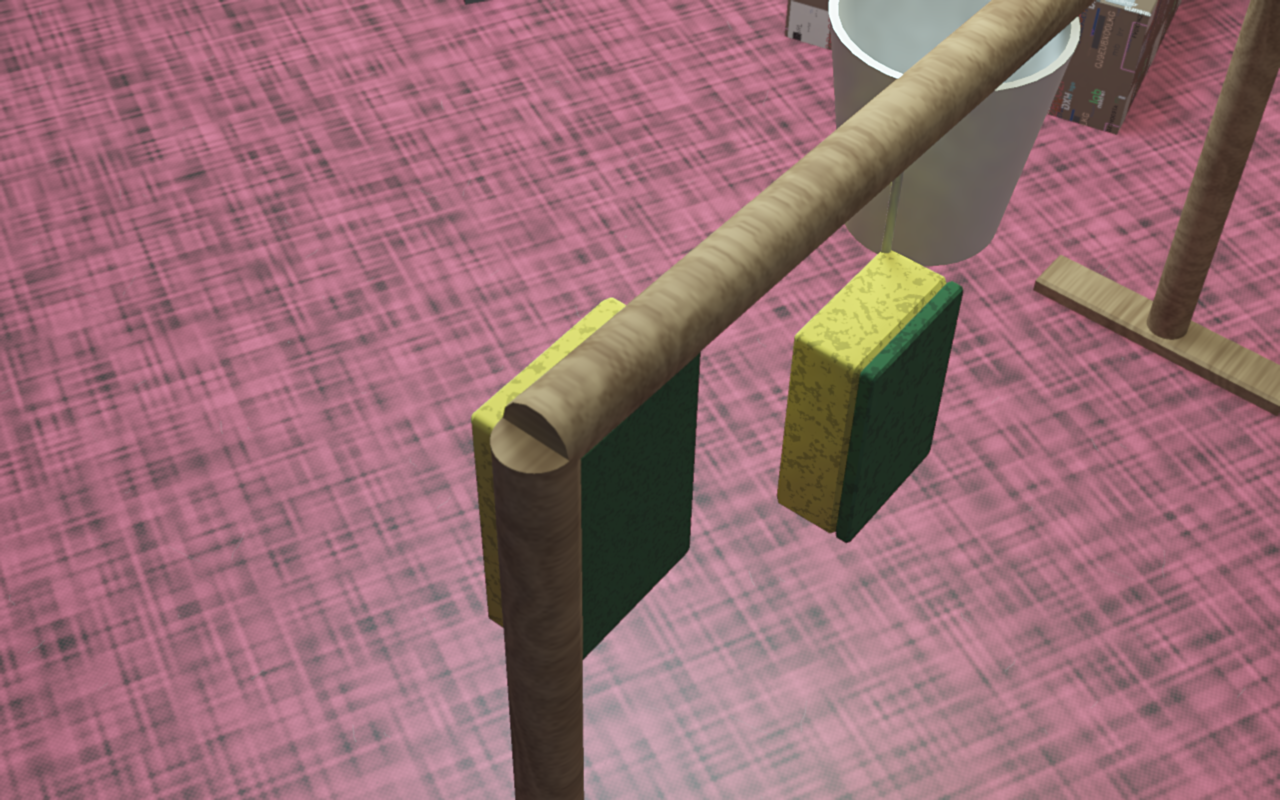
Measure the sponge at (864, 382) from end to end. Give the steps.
Real size ~ 10.3 cm
Opposite edges: (833, 532), (892, 251)
Size in the image = sqrt((892 - 833)**2 + (532 - 251)**2) = 287 px
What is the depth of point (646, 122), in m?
1.168
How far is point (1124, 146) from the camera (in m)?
1.160
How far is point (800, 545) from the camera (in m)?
0.929
